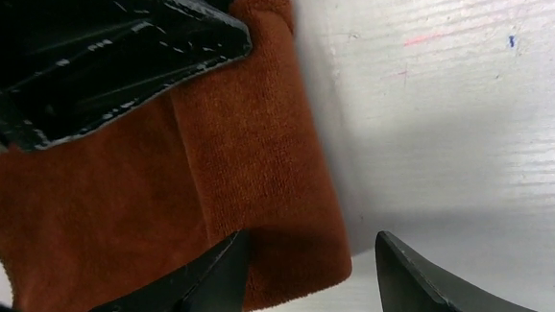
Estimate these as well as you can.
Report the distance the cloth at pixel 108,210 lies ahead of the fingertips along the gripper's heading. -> 5.2 centimeters.
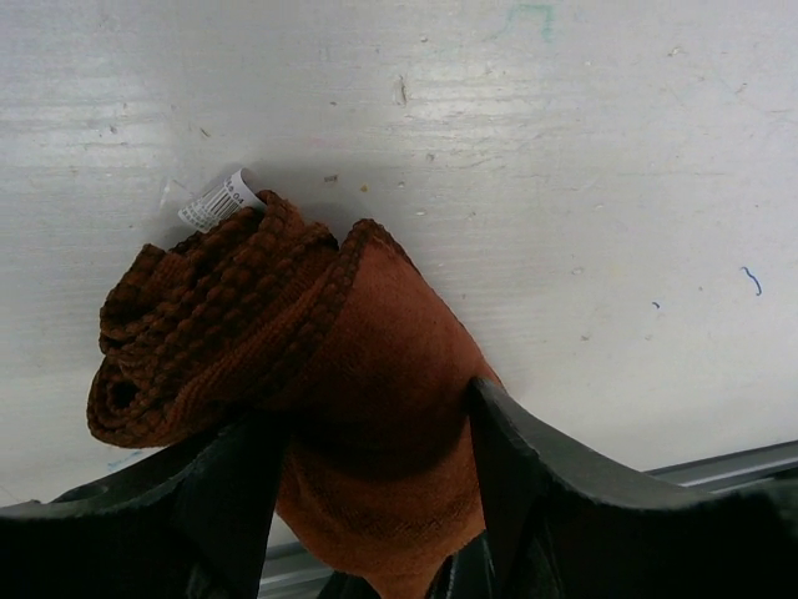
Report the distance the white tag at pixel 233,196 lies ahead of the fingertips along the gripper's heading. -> 2.6 centimeters.
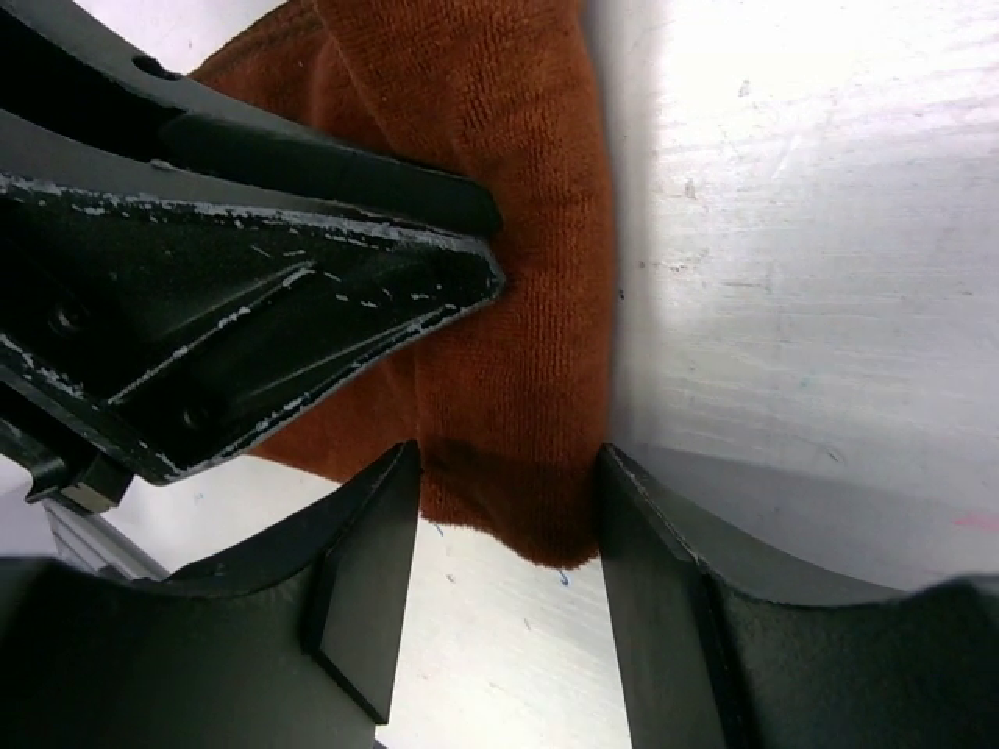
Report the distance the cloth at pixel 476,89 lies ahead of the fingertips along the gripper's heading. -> 3.9 centimeters.
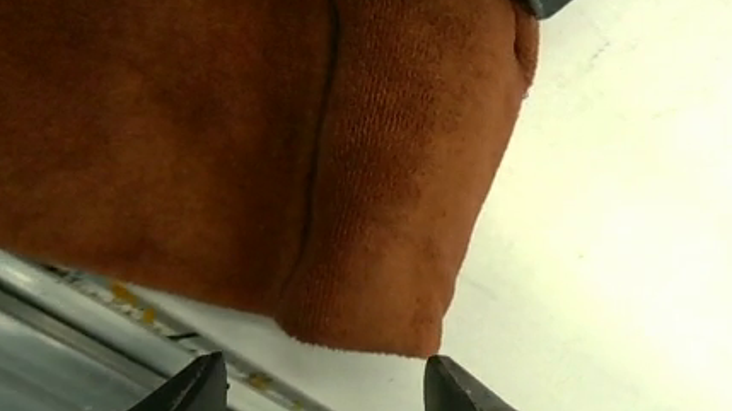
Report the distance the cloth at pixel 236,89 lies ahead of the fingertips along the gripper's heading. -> 7.8 centimeters.
